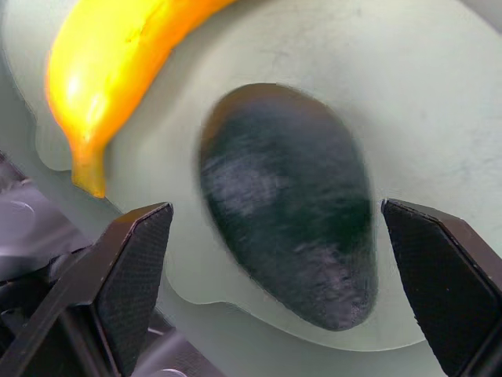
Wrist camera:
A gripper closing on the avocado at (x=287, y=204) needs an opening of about 5.1 cm.
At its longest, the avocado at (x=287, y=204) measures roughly 8.6 cm.
